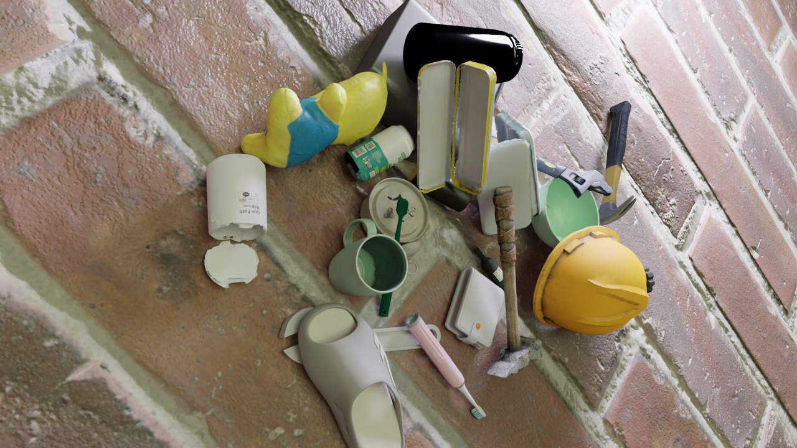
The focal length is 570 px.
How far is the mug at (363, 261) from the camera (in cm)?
82.0
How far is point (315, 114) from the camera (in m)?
0.764
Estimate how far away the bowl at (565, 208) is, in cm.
109.4
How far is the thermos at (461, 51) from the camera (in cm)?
89.6
